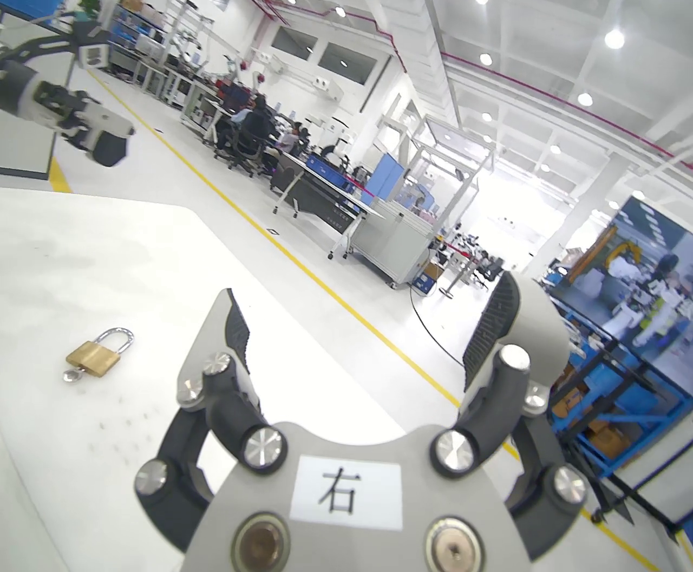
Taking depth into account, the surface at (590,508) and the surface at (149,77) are 8.407 metres apart.
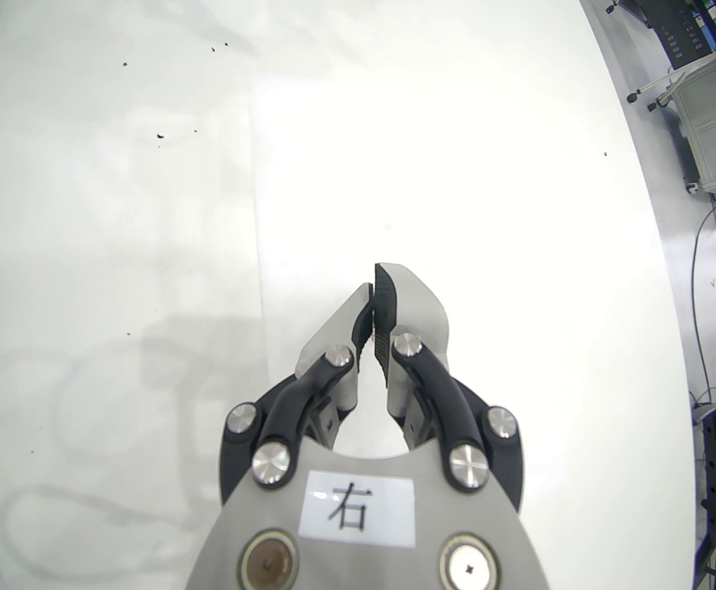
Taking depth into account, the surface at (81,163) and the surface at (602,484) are 0.458 metres apart.
